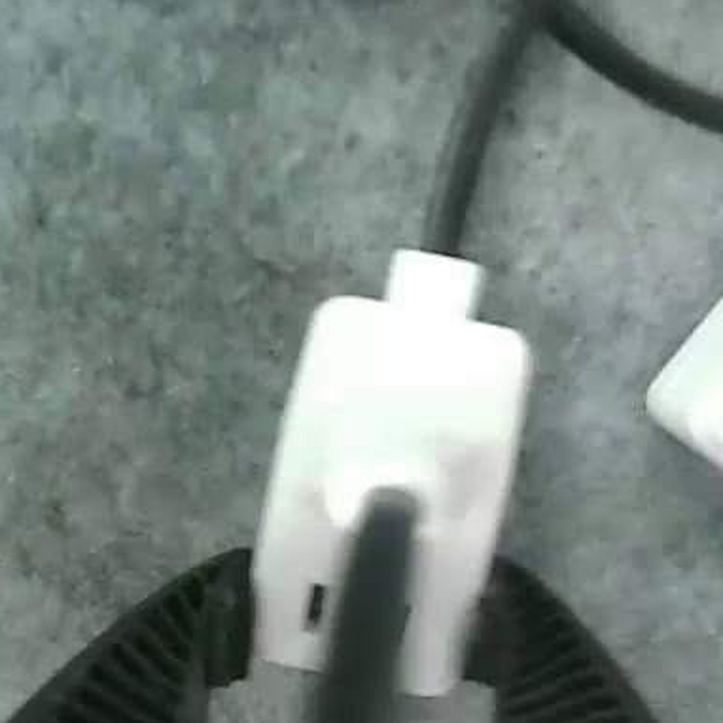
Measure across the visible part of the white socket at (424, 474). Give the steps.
Real size ~ 3.0 cm
Endpoints: (277, 441), (508, 493)
Size in pixels = sqrt((508 - 277)**2 + (493 - 441)**2) = 237 px
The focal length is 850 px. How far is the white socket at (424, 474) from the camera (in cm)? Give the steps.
Depth = focal length * real size / size in pixels = 850 * 3.0 / 237 = 10.8 cm
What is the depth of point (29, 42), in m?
0.12
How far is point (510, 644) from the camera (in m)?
0.11
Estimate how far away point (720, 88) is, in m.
0.12
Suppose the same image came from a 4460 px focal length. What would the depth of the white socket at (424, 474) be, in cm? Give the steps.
Depth = focal length * real size / size in pixels = 4460 * 3.0 / 237 = 56.5 cm
